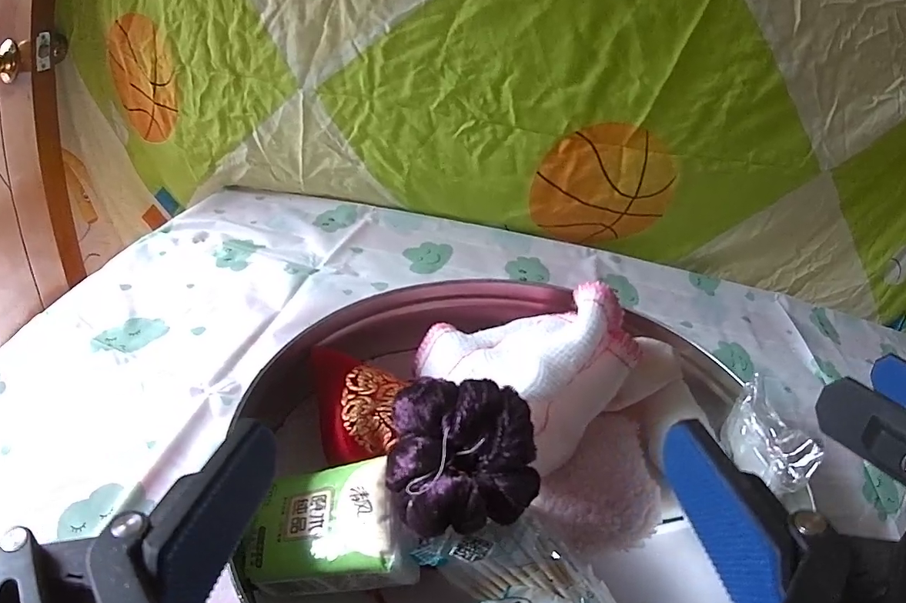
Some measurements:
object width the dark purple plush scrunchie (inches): 2.0
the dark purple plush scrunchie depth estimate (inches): 6.0
